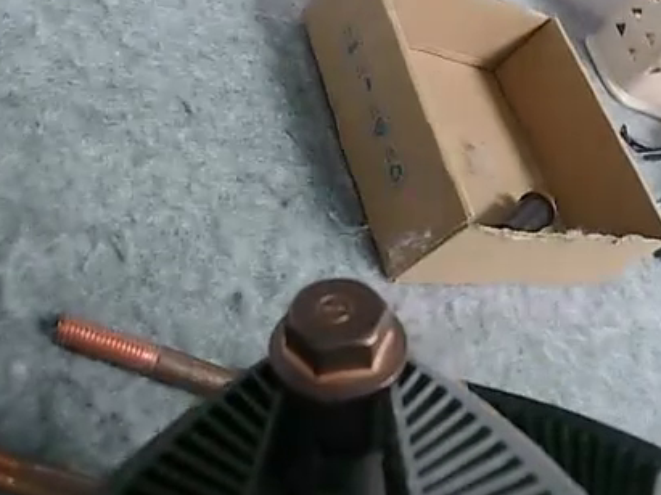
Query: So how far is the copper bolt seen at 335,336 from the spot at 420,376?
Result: 0.6 inches
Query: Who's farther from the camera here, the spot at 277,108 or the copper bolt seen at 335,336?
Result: the spot at 277,108
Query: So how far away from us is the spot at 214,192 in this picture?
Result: 10.8 inches
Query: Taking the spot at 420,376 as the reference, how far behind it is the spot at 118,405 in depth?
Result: 3.8 inches
